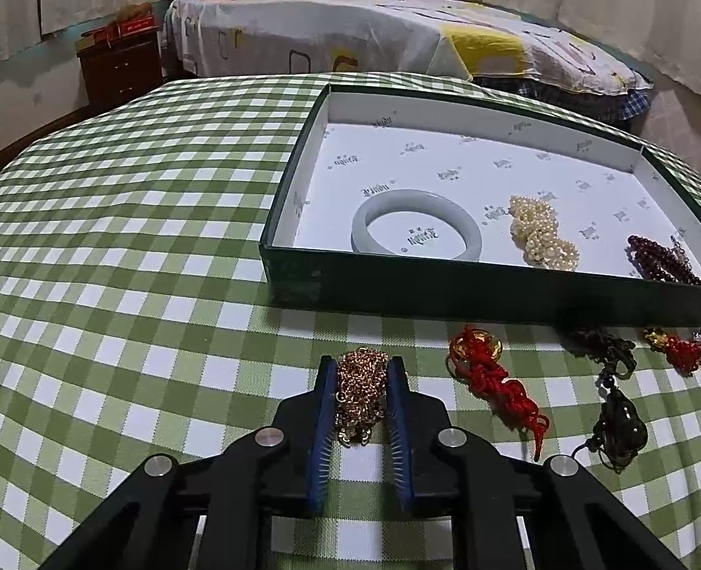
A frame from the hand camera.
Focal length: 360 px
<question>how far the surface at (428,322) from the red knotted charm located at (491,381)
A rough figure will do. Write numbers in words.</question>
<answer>four centimetres</answer>
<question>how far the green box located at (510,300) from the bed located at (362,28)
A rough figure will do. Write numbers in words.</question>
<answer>sixty-two centimetres</answer>
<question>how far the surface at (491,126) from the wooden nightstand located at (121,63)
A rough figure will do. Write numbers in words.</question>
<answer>two hundred centimetres</answer>
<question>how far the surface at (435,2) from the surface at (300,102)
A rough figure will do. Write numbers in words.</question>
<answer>one hundred forty-eight centimetres</answer>
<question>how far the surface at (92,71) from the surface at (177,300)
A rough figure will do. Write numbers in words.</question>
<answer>two hundred two centimetres</answer>
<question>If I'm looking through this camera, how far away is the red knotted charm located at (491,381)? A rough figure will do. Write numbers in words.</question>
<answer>thirteen centimetres</answer>
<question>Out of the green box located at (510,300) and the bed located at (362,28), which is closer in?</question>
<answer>the green box</answer>
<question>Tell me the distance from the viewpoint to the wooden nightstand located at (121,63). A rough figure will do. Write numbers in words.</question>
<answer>one hundred thirty-seven centimetres</answer>
